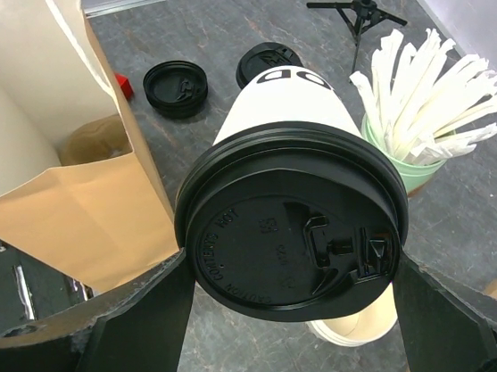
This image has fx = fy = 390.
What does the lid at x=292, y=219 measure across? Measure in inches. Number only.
3.3
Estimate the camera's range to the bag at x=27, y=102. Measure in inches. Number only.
16.9
